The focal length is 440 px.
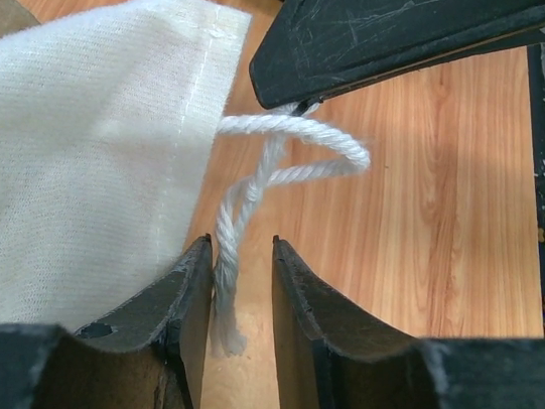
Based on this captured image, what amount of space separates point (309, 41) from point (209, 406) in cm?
16.3

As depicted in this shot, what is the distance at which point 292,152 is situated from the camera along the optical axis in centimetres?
26.6

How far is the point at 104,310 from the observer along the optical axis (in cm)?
10.7

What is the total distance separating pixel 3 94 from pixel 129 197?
4.0 cm

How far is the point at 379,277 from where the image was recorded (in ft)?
0.804

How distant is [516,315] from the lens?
25.7 cm

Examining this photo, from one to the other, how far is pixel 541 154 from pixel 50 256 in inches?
14.25

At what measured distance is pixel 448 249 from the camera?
0.868 ft

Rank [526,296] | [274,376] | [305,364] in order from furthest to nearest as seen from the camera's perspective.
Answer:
1. [526,296]
2. [274,376]
3. [305,364]

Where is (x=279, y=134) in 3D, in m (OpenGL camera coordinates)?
(0.002, 0.019, -0.117)

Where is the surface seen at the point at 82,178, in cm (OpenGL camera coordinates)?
(-4.8, 0.6, -10.6)

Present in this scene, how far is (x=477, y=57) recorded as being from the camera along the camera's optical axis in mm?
346

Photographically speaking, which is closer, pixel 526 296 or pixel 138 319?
pixel 138 319

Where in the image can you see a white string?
(254,177)

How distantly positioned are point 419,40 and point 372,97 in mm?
206

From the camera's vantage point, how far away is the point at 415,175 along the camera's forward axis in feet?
0.925

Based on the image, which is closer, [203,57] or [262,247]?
[203,57]

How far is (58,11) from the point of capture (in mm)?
268
